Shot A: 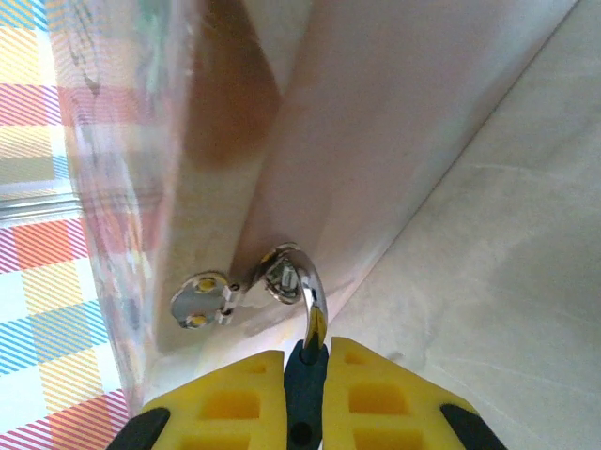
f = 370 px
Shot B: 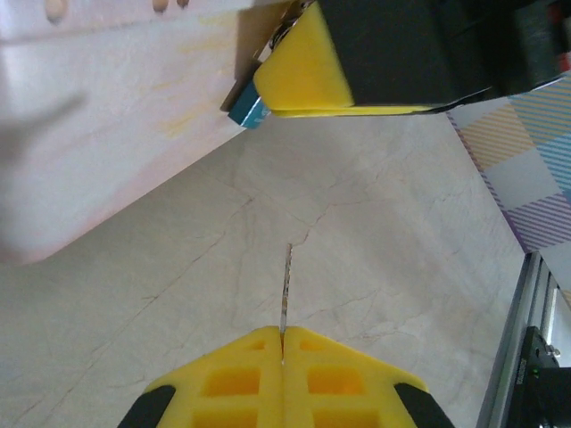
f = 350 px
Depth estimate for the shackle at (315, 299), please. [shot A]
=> 0.089 m
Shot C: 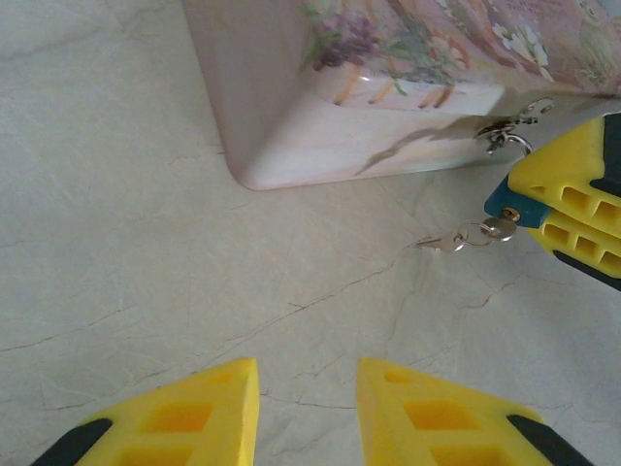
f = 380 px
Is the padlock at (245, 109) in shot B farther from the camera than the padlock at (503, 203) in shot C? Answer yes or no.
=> no
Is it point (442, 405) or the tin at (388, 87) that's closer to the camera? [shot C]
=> point (442, 405)
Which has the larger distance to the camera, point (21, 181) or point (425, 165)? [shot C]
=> point (425, 165)
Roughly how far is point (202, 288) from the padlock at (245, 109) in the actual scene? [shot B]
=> 0.110 m
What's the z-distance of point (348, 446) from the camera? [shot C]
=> 0.162 m
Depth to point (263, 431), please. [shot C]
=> 0.148 m
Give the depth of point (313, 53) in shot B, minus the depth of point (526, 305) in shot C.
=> -0.130 m
